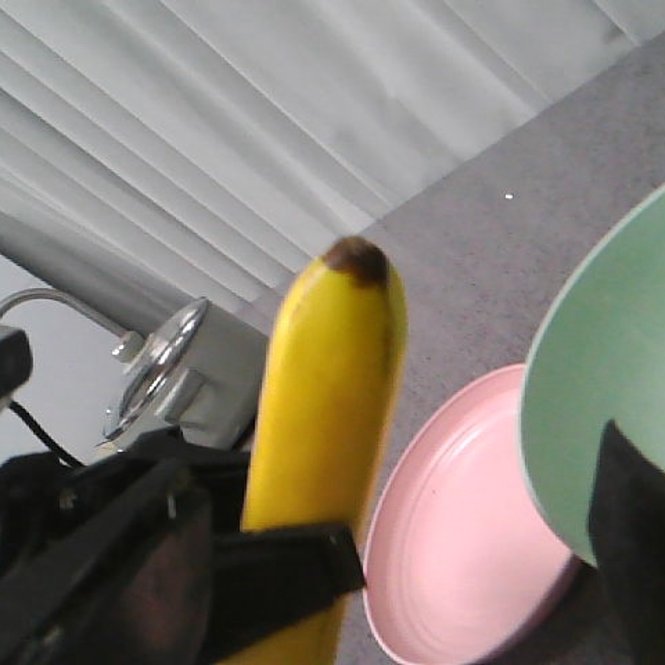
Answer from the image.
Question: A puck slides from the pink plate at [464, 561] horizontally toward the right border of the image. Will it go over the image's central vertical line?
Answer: No

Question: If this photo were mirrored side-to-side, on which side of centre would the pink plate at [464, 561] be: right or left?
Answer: Left

